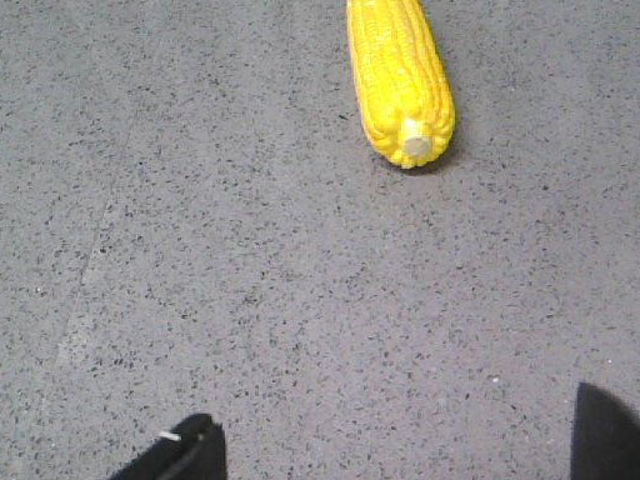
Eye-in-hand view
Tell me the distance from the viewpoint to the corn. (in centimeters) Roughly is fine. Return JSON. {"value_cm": 32}
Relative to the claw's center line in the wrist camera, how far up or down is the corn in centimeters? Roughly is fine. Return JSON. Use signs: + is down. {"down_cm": -5}
